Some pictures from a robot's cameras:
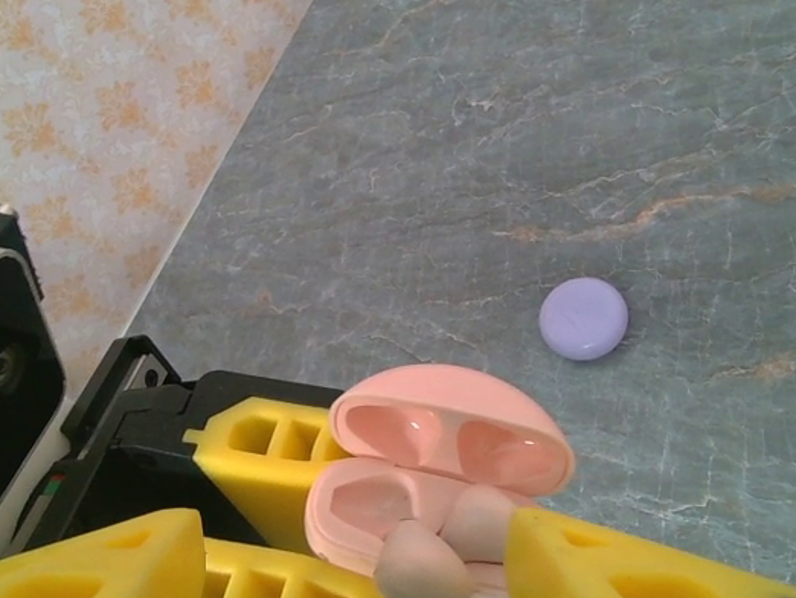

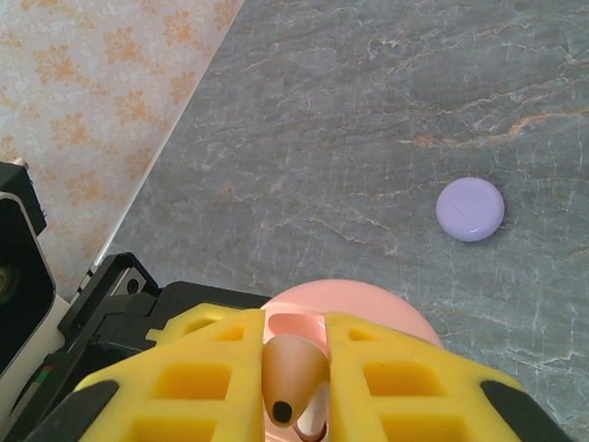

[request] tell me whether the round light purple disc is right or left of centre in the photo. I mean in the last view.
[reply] Right.
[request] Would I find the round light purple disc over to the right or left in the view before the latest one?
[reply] Right.
